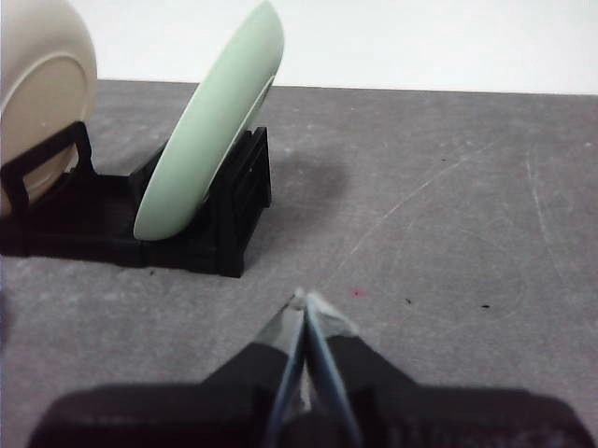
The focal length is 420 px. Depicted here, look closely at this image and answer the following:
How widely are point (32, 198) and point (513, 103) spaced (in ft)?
2.137

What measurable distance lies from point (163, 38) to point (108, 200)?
44.9 cm

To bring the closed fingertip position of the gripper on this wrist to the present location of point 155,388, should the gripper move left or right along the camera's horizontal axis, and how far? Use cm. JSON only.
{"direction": "left", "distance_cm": 2.0}

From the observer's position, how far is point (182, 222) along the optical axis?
28.7cm

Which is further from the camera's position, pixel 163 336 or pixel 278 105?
pixel 278 105

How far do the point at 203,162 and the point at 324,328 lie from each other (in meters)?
0.168

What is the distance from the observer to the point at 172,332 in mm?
279

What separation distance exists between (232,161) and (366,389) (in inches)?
10.17

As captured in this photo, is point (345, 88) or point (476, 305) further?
point (345, 88)

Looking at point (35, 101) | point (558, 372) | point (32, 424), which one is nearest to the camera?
point (32, 424)

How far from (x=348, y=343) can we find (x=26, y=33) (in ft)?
1.031

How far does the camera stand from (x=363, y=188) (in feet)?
1.438

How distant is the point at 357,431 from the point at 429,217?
339 millimetres

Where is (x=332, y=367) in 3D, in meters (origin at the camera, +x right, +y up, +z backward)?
(0.005, -0.030, -0.086)

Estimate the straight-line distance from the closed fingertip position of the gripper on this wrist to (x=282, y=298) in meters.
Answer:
0.175

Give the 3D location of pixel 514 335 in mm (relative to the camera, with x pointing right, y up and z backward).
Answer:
(134, -73, -273)

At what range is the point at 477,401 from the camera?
0.184ft

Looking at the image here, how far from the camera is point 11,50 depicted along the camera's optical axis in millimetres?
275

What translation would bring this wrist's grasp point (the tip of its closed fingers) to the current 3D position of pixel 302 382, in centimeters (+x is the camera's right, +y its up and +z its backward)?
(-0.2, -6.2, -9.9)

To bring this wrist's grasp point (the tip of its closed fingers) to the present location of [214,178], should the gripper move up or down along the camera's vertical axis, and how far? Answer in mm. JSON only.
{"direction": "up", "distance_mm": 56}

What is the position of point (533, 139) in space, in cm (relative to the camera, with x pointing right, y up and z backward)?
(28.9, 10.6, -53.8)

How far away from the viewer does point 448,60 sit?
69.2 centimetres

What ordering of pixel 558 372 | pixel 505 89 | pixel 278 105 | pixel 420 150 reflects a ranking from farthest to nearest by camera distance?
pixel 505 89, pixel 278 105, pixel 420 150, pixel 558 372

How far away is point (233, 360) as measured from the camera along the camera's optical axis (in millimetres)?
88

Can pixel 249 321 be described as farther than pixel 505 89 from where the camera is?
No

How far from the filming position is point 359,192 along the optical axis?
43.1 centimetres

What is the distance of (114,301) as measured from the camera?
11.98 inches
